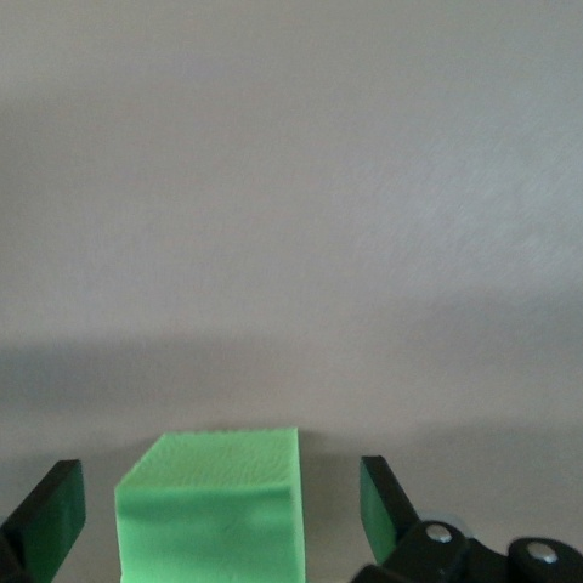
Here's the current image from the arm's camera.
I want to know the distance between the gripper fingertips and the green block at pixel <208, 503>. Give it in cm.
2.3 centimeters
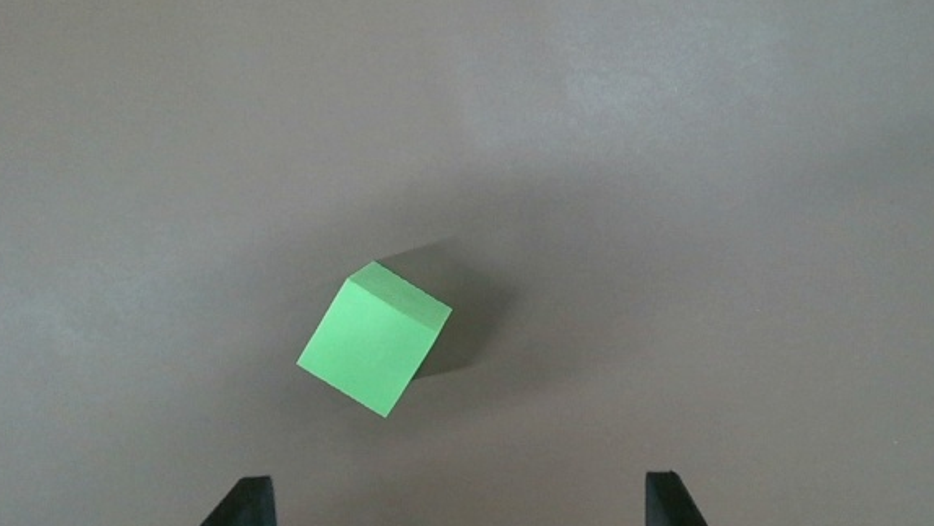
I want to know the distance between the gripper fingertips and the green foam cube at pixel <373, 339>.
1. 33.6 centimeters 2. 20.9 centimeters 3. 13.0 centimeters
2
